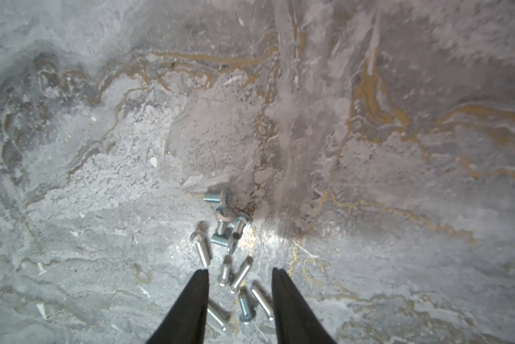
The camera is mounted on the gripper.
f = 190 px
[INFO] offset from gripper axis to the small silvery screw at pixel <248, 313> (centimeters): right 0.4, then down 5.5
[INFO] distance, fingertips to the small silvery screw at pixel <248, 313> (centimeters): 5.8
